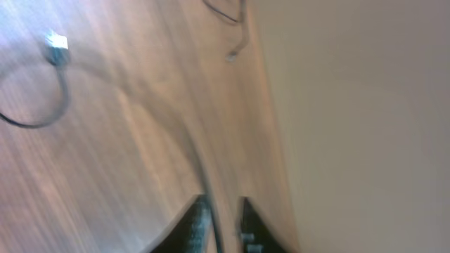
* **camera-to-small connector located at (57, 46) distance (cm):** 33.0
* **the small connector located at (57, 46) lateral offset relative to the gripper (cm; positive means left):** +24.6
